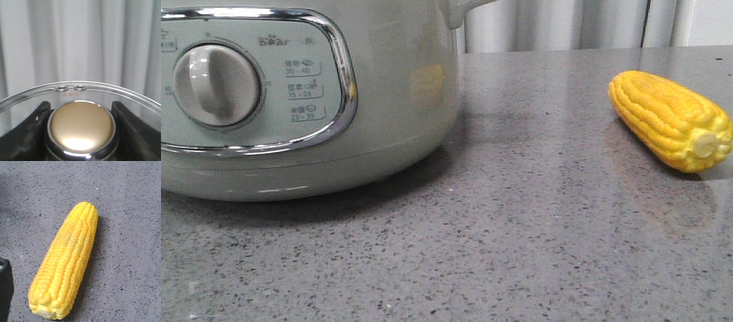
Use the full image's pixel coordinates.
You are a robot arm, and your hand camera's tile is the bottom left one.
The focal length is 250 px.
How wide is the corn at (66, 255) where the fingers would close on it in m? Tell me briefly.
Close to 0.048 meters.
Okay, and how long is the corn at (66, 255) in m? Tell me briefly.
I'd put the corn at (66, 255) at 0.154 meters.
the depth at the corn at (66, 255) in m? Tell me briefly.
That's 0.267 meters.
